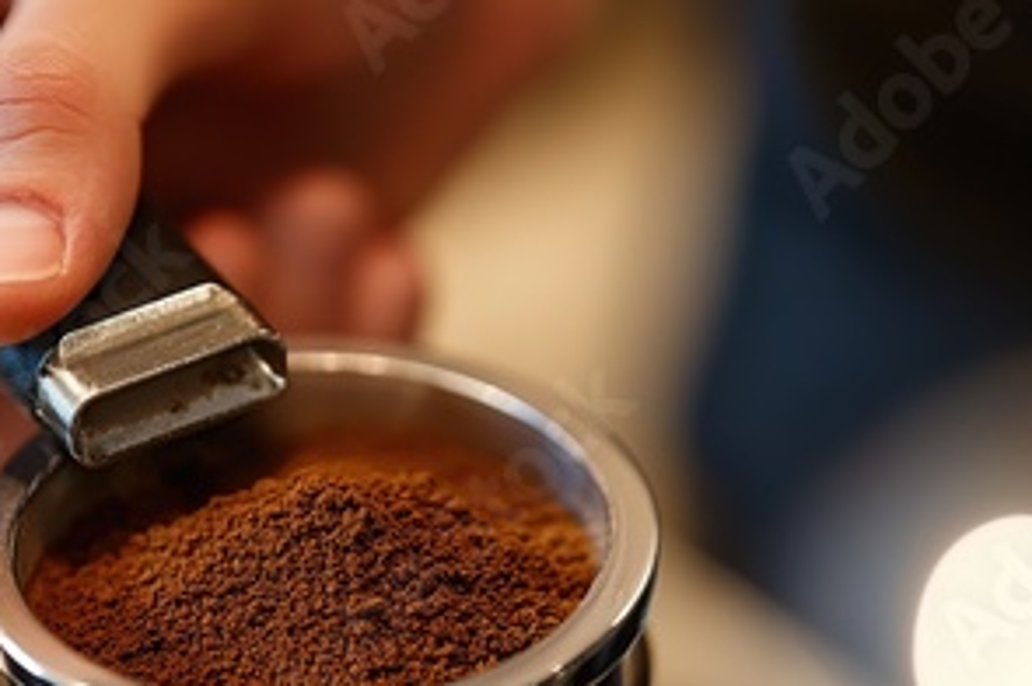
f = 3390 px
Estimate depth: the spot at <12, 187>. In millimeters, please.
340 millimeters.
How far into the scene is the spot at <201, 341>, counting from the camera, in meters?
0.328 meters.
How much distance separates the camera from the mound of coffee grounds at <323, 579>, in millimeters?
320 millimeters.
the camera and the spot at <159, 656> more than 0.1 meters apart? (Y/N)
Y.
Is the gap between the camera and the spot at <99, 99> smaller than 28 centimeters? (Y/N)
N.
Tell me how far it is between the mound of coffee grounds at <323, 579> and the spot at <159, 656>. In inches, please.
0.7 inches.
